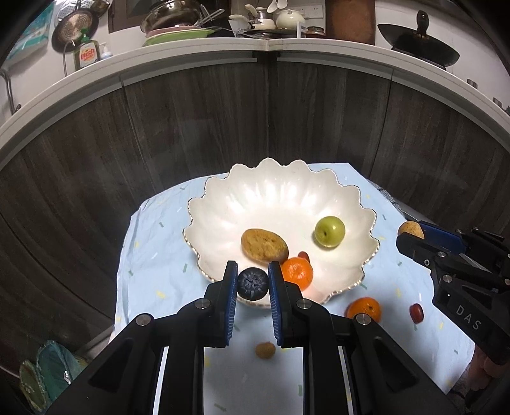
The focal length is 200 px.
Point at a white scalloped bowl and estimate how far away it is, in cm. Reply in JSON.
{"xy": [223, 204], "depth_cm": 33.9}
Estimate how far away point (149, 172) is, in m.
0.42
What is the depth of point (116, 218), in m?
0.41
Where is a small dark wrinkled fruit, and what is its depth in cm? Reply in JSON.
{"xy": [252, 283], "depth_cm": 10.3}
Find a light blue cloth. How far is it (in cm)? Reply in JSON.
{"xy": [153, 255], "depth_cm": 29.3}
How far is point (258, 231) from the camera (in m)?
0.28
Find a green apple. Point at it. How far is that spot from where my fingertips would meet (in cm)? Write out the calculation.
Where the fingertips would meet: pixel (251, 267), depth ~ 13.1 cm
Green apple: pixel (330, 230), depth ~ 26.9 cm
Forward = object depth - fingertip depth = 26.9 - 13.1 = 13.8 cm
Right of the fingertips ~ 11.4 cm
Down from the fingertips ~ -1.3 cm
Total distance = sqrt(forward**2 + right**2 + down**2) = sqrt(13.8**2 + 11.4**2 + (-1.3)**2) = 17.9 cm
